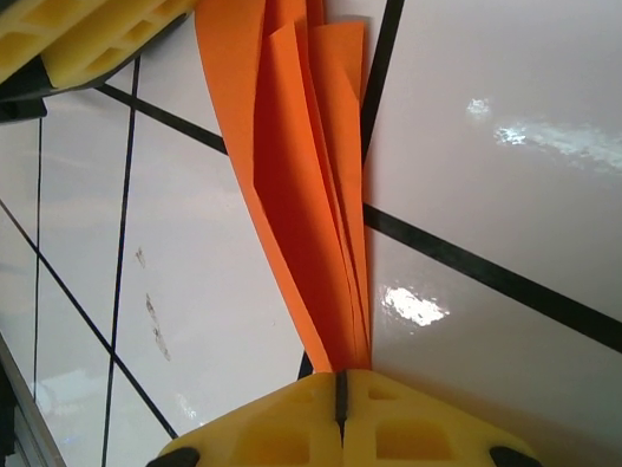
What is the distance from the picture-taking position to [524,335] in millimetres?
71

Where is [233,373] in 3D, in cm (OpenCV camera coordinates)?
(-2.1, 3.8, 13.0)

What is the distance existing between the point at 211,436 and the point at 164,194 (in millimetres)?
96

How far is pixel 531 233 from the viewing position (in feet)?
0.225

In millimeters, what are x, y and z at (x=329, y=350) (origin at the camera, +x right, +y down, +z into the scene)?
(4, 24, 94)

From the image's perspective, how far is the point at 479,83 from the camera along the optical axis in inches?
2.84

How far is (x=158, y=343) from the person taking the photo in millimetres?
161

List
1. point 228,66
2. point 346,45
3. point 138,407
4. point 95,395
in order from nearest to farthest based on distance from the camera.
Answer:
point 346,45 < point 228,66 < point 138,407 < point 95,395

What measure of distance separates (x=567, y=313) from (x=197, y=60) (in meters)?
0.110

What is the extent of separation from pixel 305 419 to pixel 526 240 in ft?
0.143

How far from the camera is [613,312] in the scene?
0.062m

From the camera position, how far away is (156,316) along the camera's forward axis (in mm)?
161

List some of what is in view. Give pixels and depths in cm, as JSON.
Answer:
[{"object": "orange paper plane", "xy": [303, 174], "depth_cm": 9.5}]

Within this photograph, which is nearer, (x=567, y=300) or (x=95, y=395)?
(x=567, y=300)

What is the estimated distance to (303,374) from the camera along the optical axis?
0.109 m

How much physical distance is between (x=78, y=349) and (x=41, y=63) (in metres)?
0.153

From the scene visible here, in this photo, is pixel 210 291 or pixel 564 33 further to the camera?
pixel 210 291

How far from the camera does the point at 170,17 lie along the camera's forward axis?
11.9cm
